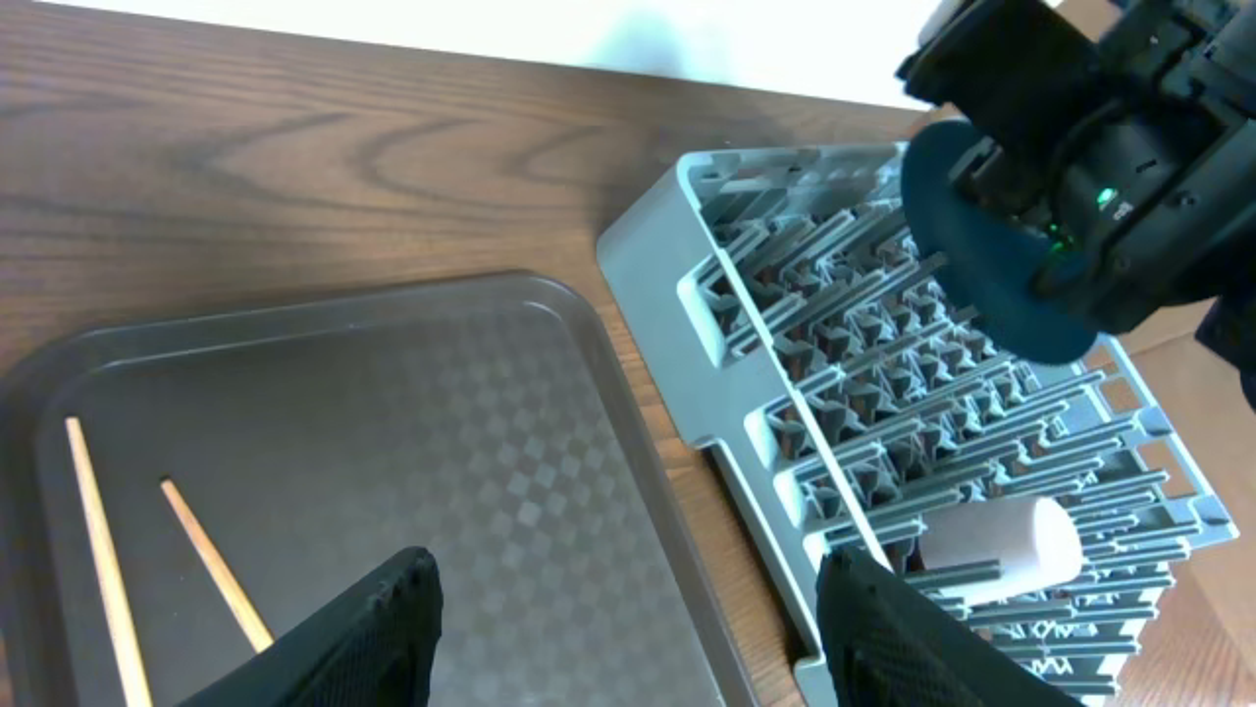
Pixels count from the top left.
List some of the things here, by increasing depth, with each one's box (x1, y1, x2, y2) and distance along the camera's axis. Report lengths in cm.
wooden chopstick: [65, 416, 151, 707]; 25.6 cm
wooden chopstick: [161, 477, 273, 652]; 27.4 cm
black tray: [0, 275, 754, 707]; 37.1 cm
white cup: [918, 497, 1083, 605]; 41.6 cm
light blue dish rack: [597, 143, 1238, 707]; 49.2 cm

